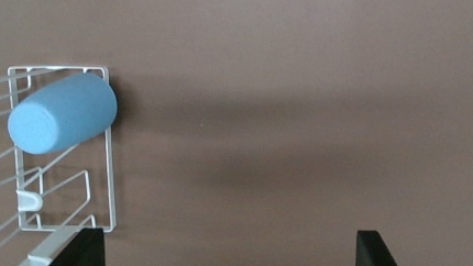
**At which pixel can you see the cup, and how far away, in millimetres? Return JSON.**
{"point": [61, 115], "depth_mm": 428}

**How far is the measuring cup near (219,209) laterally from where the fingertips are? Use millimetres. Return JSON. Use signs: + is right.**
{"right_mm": null}

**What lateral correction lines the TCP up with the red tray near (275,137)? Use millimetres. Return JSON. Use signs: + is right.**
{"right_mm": null}

